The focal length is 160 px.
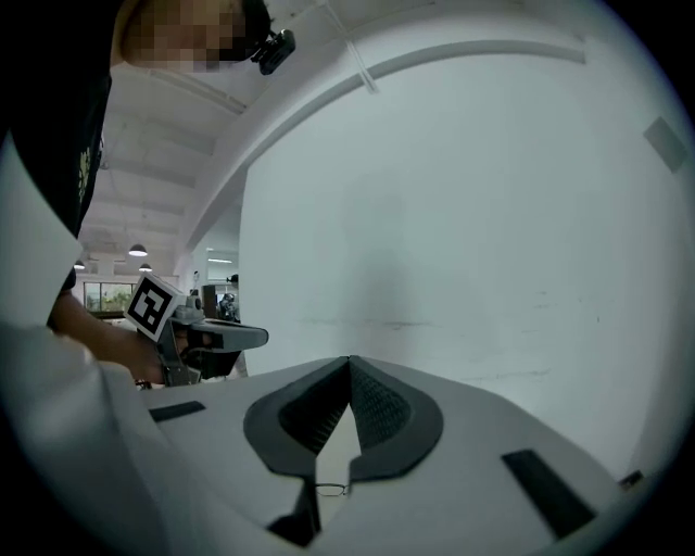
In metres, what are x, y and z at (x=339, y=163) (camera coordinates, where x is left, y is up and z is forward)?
(0.047, 0.438, 0.550)

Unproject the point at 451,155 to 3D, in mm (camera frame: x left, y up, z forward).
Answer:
(-279, 343, 354)

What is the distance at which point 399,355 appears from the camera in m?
0.427

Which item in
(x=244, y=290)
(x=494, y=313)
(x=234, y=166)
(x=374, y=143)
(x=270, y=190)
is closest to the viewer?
(x=494, y=313)

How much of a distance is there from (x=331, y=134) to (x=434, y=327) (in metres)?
0.836

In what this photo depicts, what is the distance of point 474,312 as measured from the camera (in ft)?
1.099

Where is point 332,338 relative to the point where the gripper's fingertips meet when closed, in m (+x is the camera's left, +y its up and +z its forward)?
(0.059, -0.158, 0.440)

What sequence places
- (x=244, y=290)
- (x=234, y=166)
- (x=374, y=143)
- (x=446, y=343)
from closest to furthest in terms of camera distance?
1. (x=446, y=343)
2. (x=374, y=143)
3. (x=244, y=290)
4. (x=234, y=166)

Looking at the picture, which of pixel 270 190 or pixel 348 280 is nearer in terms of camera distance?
pixel 348 280

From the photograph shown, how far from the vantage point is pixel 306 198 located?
625 mm

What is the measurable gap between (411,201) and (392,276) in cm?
21.9

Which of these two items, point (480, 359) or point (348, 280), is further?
point (348, 280)

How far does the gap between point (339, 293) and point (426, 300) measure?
270mm

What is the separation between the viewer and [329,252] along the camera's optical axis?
1.836 ft

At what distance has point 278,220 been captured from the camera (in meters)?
0.716

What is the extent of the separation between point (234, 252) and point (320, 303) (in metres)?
4.258

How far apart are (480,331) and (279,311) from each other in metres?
0.734

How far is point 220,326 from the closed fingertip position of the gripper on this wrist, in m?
0.183

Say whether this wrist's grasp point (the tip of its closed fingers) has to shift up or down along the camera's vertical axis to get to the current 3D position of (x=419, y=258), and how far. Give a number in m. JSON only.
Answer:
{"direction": "up", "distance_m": 0.102}

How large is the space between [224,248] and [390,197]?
14.072 feet

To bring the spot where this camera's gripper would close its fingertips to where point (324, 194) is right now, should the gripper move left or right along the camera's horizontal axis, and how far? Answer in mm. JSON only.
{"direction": "left", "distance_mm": 98}

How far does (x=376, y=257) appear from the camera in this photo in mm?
473

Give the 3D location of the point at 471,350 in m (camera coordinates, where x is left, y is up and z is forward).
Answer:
(-0.295, -0.179, 0.330)

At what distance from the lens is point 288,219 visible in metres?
0.677

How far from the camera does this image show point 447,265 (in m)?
0.372

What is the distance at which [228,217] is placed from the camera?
2762 millimetres

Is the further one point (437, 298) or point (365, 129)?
point (365, 129)
